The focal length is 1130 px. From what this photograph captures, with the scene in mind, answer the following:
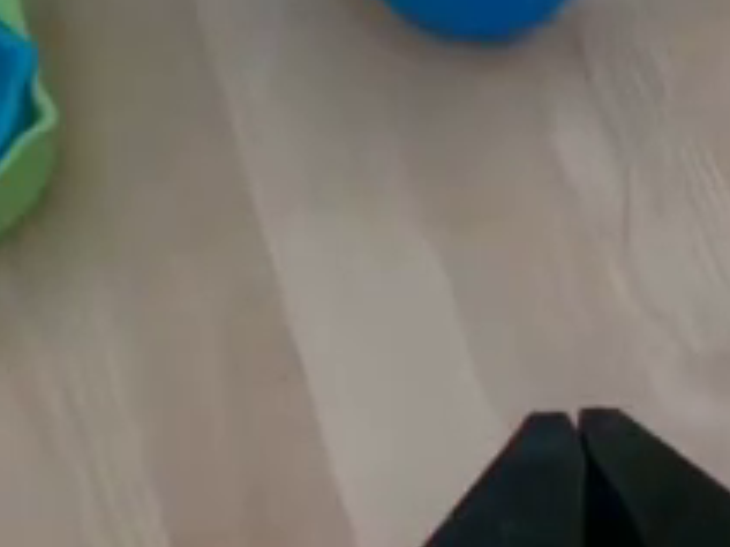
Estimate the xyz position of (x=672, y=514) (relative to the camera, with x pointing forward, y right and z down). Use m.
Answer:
(0.079, 0.022, 0.017)

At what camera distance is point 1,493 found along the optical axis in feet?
1.01

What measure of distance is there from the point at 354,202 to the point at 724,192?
0.11m

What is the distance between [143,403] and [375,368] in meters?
0.07

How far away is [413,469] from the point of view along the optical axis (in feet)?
1.01

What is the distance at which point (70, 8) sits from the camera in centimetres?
36.6

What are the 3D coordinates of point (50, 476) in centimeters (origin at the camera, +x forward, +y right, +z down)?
(31.0, -8.4, 5.4)

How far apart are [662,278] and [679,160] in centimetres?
4.0

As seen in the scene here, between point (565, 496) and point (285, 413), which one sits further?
point (285, 413)

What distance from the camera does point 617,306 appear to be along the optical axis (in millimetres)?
323

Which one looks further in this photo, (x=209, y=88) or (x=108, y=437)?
(x=209, y=88)

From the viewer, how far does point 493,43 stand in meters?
0.36

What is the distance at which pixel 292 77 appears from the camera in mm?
355

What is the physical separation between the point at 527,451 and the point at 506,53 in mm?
279

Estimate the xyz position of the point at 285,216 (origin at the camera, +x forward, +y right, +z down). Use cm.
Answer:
(33.7, -2.3, -1.7)

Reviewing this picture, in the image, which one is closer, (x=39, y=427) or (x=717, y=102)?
(x=39, y=427)

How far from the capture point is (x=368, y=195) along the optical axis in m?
0.34

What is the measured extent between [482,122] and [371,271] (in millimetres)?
60

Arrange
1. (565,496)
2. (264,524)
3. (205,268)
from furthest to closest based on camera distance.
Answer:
(205,268) > (264,524) > (565,496)

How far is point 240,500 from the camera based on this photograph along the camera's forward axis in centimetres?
30.6

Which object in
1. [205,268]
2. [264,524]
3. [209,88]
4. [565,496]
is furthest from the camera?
[209,88]

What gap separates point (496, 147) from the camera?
0.34 meters

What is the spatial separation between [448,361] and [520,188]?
0.195 ft
